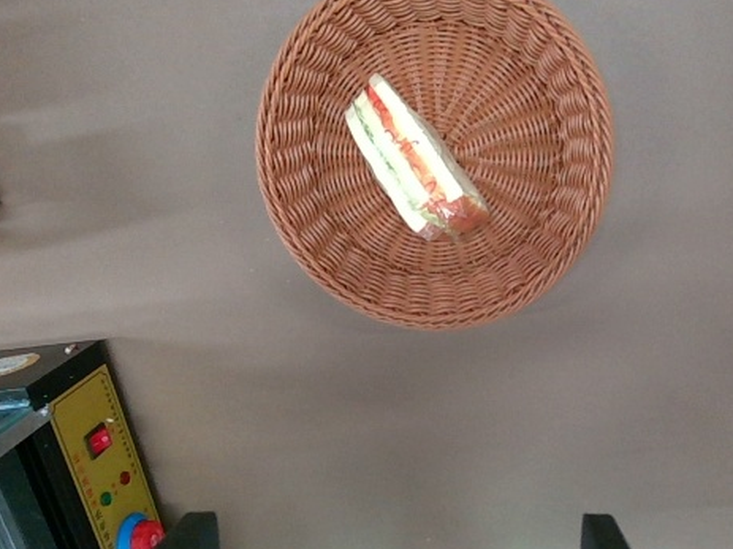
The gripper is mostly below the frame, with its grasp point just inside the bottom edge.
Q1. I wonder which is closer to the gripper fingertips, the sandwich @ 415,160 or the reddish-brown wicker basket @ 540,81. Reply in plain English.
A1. closer: the sandwich

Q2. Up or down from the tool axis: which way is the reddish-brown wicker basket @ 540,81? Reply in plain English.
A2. It's up.

